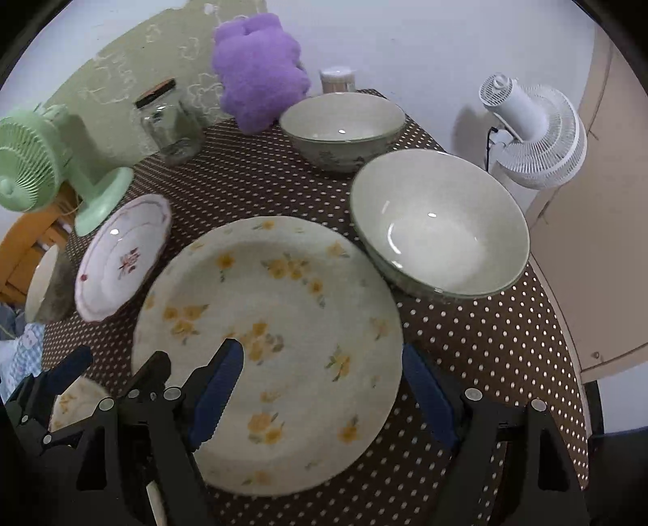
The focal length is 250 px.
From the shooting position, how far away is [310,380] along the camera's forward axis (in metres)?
0.140

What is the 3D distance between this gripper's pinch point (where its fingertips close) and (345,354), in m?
0.018

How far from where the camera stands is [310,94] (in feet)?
1.277

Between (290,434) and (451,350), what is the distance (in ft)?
0.402

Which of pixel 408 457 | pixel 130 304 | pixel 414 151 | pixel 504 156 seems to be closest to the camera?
pixel 408 457

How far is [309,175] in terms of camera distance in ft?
0.862

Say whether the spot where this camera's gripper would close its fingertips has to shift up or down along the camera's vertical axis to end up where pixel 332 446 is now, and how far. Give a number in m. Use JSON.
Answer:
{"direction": "down", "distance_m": 0.050}

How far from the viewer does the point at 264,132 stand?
1.074 ft

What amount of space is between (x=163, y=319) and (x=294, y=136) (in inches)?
7.19

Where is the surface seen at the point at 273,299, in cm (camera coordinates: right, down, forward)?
(-3.3, 1.7, 17.0)

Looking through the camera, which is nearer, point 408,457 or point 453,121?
point 408,457

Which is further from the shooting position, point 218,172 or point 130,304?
point 218,172

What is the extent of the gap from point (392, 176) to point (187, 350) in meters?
0.192

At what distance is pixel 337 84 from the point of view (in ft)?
0.977

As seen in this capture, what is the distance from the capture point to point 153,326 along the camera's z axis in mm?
153

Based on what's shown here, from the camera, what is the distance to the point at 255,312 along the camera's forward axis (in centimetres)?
16.8

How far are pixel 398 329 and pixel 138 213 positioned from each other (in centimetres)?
30.7

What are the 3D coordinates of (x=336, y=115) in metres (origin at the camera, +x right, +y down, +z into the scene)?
(0.017, -0.181, 0.241)

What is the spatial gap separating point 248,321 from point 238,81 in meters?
0.326

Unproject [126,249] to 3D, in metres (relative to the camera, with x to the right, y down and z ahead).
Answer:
(-0.234, -0.031, 0.233)

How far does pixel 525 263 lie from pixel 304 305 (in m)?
0.139

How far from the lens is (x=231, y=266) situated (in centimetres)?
17.9

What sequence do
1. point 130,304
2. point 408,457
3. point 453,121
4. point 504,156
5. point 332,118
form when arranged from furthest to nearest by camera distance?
point 453,121 > point 504,156 > point 332,118 > point 130,304 > point 408,457

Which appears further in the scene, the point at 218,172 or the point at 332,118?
the point at 218,172

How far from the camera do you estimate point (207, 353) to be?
0.158m

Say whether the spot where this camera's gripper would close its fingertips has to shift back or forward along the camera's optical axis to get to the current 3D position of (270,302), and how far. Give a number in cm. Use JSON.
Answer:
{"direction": "forward", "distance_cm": 4.0}

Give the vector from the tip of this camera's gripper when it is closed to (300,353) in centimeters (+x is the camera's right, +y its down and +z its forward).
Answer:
(-1.4, 1.2, 2.1)
